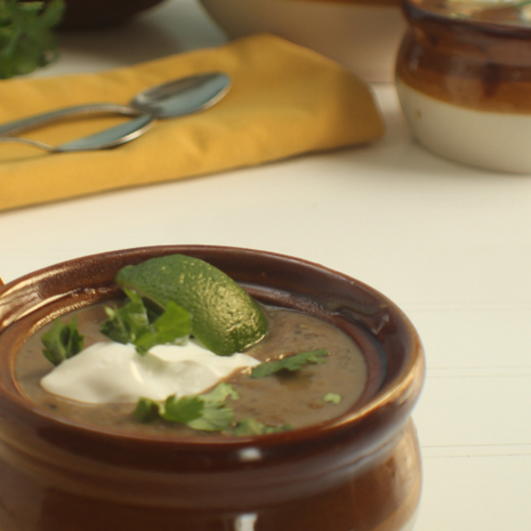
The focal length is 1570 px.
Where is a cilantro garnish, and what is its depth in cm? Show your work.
Position in the image: (203, 412)
Edge pixels: (137, 404), (291, 425)
Size in the image = √((291 - 137)² + (425 - 404)²) = 155 px
Actual size ≈ 4.3 cm
Distance from the camera = focal length · actual size / size in the image = 1570 · 4.3 / 155 = 43.6 cm
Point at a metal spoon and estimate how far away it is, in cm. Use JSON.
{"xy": [106, 139], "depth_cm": 68.5}
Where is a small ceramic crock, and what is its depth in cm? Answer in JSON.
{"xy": [180, 497], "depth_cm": 42.2}
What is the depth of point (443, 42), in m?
0.699
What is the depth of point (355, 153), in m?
0.726
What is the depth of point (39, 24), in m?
0.787
